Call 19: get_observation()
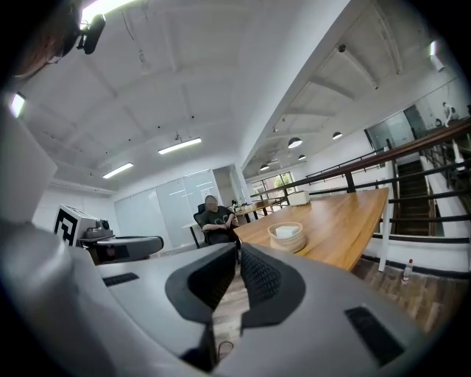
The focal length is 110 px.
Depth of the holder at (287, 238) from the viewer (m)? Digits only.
0.42
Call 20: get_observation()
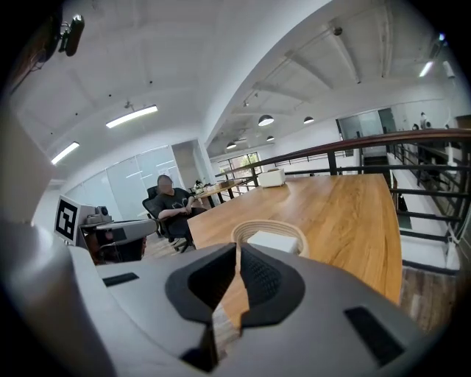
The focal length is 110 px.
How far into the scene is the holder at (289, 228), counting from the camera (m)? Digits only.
0.25
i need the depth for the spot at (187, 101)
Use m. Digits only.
2.82
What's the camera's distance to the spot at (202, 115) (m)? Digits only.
3.00
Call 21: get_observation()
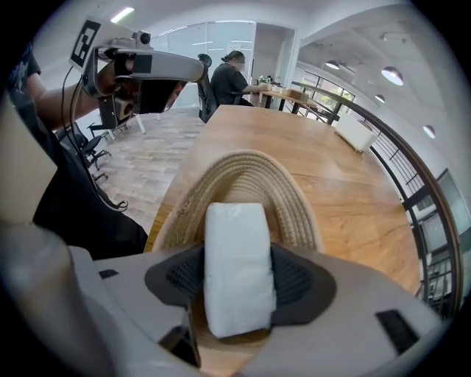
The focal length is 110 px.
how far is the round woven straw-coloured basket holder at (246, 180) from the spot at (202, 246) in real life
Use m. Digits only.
0.13
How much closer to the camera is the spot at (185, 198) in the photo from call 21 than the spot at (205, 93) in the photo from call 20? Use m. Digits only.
2.17
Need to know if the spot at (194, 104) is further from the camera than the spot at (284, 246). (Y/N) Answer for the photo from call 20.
Y
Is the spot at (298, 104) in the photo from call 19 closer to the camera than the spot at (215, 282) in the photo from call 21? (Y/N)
N
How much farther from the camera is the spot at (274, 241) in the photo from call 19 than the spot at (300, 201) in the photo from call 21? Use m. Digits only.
0.35
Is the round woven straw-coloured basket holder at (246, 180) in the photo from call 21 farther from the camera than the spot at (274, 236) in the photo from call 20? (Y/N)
N
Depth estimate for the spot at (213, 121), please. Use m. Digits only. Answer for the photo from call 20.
2.48
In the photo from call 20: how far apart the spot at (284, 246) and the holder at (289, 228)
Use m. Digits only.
0.07
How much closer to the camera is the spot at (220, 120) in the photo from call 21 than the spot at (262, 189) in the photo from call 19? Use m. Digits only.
6.52
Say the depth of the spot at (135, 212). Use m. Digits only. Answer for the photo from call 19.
3.40
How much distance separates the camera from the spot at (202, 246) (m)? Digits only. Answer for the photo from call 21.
0.08
